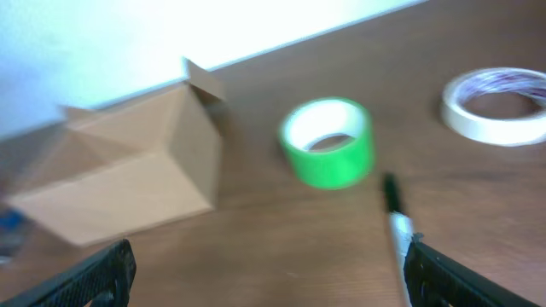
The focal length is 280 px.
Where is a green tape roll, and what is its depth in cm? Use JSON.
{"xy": [330, 169], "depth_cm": 26.9}
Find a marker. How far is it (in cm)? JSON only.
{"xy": [398, 221], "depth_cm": 23.6}
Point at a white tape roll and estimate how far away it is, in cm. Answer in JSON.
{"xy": [514, 131], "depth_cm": 24.6}
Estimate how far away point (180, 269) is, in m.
0.283
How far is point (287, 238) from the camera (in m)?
0.267
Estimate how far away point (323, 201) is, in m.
0.282
